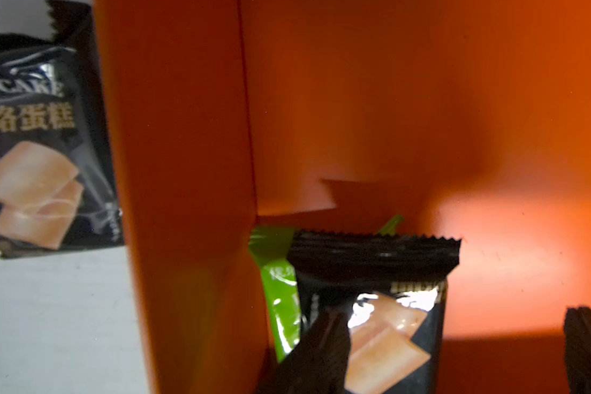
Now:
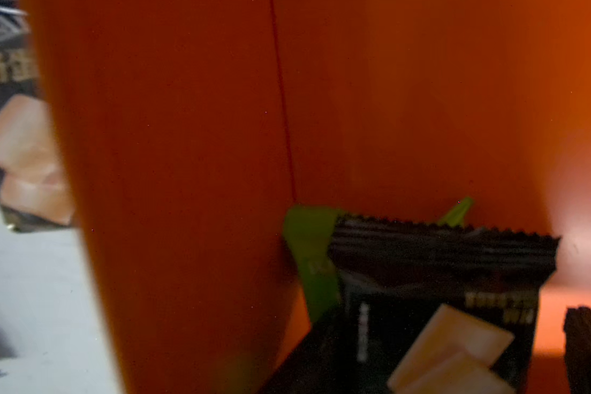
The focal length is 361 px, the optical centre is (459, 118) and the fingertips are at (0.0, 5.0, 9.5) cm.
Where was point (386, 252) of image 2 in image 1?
[333, 256]
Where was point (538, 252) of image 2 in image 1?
[446, 251]
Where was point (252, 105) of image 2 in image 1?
[228, 150]
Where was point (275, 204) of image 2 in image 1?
[243, 227]
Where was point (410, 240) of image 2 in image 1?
[351, 247]
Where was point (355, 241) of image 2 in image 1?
[309, 249]
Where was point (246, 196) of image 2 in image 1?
[222, 217]
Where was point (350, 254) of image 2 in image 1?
[306, 259]
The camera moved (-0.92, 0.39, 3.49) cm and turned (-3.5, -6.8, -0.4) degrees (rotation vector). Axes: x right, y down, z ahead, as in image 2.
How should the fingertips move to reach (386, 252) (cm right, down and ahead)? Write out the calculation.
Match in image 1: (333, 256)
Lens distortion: small, but non-square pixels can throw off triangulation
Depth ≈ 7.5 cm
Right of the camera ≈ -1.5 cm
Down from the camera ≈ 2.6 cm
Offset = (right, down, depth) - fingertips = (-1.5, 2.6, 7.5) - (0.0, 5.0, 9.5) = (-1.5, -2.4, -2.0) cm
Between the fingers? no
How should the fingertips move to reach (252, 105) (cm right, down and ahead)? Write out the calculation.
Match in image 1: (228, 150)
Lens distortion: small
With the camera's turn undone = (228, 150) rotated by (3.5, 6.8, 0.4) degrees = (285, 125)
Parallax in x = 285 - 252 = 33 px
Pixels from centre = 285 - 459 = -174 px
Depth = (focal length × move right - pixels from centre × move ahead) / parallax = (361 × (-0.92) - (-174) × 3.49) / 33 = (-332.12 - (-607.26)) / 33 = 275.14 / 33 = 8.3 cm
Right of the camera = (x - centre x) × depth / focal length = (252 - 459) × 8.3 / 361 = -4.8 cm
Down from the camera = (y - centre y) × depth / focal length = (105 - 118) × 8.3 / 361 = -0.3 cm
Offset = (right, down, depth) - fingertips = (-4.8, -0.3, 8.3) - (0.0, 5.0, 9.5) = (-4.8, -5.3, -1.2) cm
Between the fingers? no
